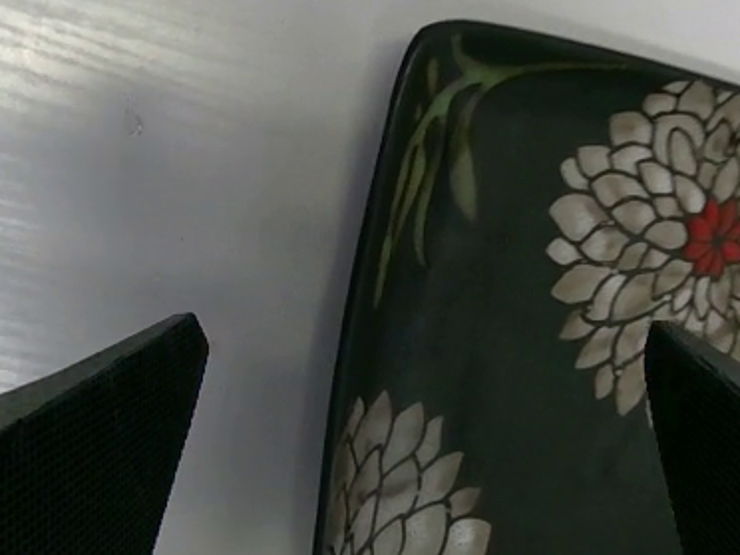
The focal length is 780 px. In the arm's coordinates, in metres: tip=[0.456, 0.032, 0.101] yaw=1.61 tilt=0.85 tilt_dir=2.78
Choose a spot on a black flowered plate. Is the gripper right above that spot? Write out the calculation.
Black flowered plate: pixel (569, 193)
Where the gripper would land: (312, 267)
Gap right in the image: about 0.083 m
Gap up in the image: about 0.021 m
Image right, in the arm's axes = (cos(yaw), sin(yaw)) = (cos(1.61), sin(1.61)) = (-0.039, 0.999)
Image up, in the arm's axes = (-sin(yaw), cos(yaw)) = (-0.999, -0.039)
Move = gap right * image right + gap up * image up = 0.083 * (-0.039, 0.999) + 0.021 * (-0.999, -0.039) = (-0.024, 0.082) m
Target = tip + move = (0.456, 0.032) + (-0.024, 0.082) = (0.432, 0.114) m
Length of the move = sqrt((-0.024)^2 + 0.082^2) = 0.085 m
Lined up (within 0.02 m)? 0.085 >= 0.02, so no
